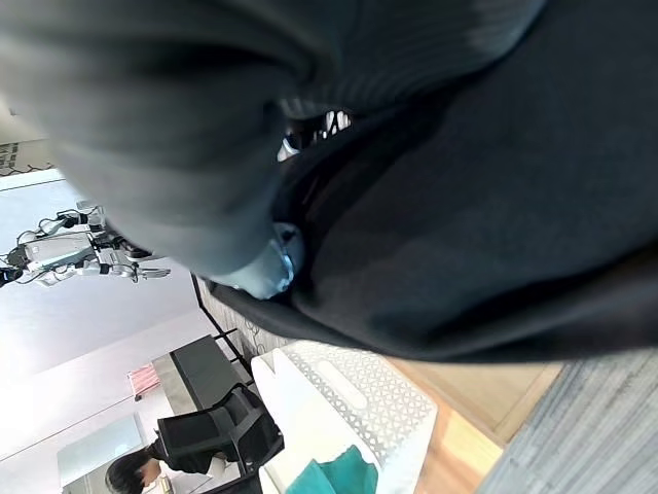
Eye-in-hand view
Could you figure out which of pixel [415, 372] and pixel [455, 107] is farther away?
A) pixel [455, 107]
B) pixel [415, 372]
B)
Is pixel [626, 171] nearer than 200mm to the camera or not?
A) No
B) Yes
B)
Answer this for the image: pixel [189, 267] closer to the camera than pixel [378, 414]?
A) No
B) Yes
B)
Give me the range from the camera to pixel [474, 117].
A) 92mm
B) 161mm
A)
From this vantage point, how far off is pixel [601, 288]?
A) 173mm
B) 44mm
C) 87mm
C)
